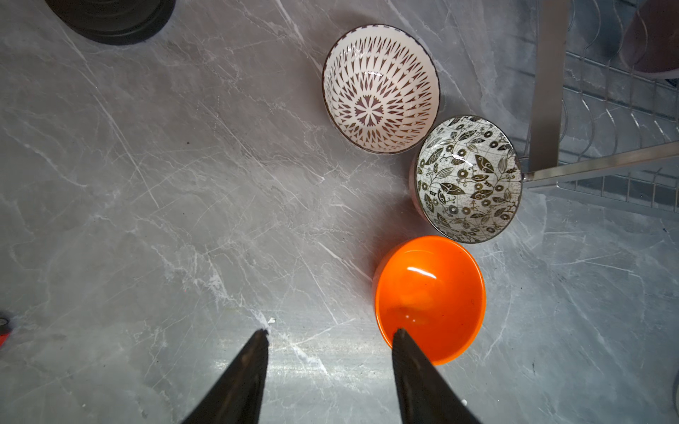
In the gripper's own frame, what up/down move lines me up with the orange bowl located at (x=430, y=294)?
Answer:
For the arm to point straight at the orange bowl located at (x=430, y=294), its up/down shift in the gripper's frame is 10.6cm down.
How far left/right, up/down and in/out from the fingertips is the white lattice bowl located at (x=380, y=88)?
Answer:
The fingertips need to go 5.3cm right, 8.0cm up and 22.5cm forward.
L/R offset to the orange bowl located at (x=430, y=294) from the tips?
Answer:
About 10.7cm right, I think.
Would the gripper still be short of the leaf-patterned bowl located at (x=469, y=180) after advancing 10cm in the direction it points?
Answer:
yes
